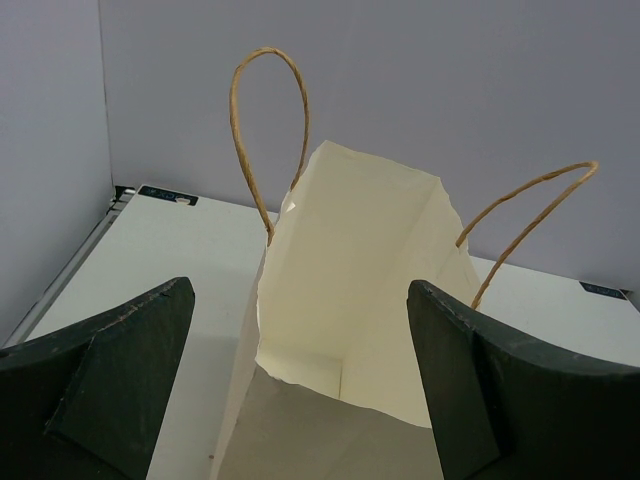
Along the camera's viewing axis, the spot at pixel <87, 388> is 0.079 m out.
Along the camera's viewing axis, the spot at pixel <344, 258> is 0.438 m out.
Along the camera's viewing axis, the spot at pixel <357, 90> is 0.658 m out.
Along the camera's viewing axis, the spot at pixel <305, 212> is 0.410 m out.
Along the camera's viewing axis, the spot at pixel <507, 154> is 0.718 m out.
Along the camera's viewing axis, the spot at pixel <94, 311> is 0.524 m out.
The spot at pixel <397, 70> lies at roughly 0.637 m from the camera.
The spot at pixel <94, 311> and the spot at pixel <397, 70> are 0.582 m apart.
